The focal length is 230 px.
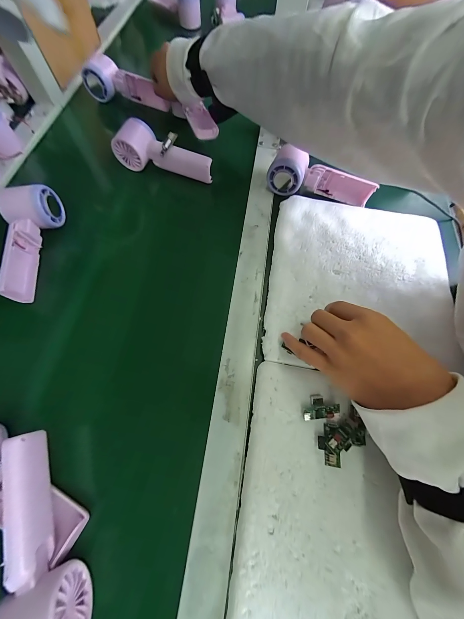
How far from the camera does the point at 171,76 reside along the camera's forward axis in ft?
1.122

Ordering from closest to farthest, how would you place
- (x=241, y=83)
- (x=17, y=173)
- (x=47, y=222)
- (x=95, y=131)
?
(x=241, y=83)
(x=47, y=222)
(x=17, y=173)
(x=95, y=131)

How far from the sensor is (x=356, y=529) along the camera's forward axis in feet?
0.700

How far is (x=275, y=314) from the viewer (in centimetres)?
29.4

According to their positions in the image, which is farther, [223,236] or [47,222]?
[223,236]

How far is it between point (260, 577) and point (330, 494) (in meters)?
0.092

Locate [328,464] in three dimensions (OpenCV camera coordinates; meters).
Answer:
(0.097, 0.155, 0.229)

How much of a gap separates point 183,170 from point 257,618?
53.1 centimetres

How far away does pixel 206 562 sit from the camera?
0.678ft

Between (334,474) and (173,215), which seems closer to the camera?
(334,474)

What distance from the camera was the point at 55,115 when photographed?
44.5 cm

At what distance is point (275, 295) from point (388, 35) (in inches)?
9.58

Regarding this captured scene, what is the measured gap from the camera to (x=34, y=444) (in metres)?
0.208

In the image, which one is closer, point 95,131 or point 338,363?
point 338,363

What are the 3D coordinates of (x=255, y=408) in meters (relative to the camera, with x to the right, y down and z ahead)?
(0.026, 0.109, 0.254)

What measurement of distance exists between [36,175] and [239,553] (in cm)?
65.4

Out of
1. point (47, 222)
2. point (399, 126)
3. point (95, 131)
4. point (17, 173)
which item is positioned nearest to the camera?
point (399, 126)

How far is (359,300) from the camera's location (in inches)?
11.97

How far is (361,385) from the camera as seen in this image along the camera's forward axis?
19.3cm

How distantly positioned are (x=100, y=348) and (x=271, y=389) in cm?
43.0

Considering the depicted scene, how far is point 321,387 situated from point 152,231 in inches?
20.61

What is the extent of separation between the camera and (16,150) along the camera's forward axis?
39.1 centimetres

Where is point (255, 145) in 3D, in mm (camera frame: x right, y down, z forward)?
(42, -297, 414)
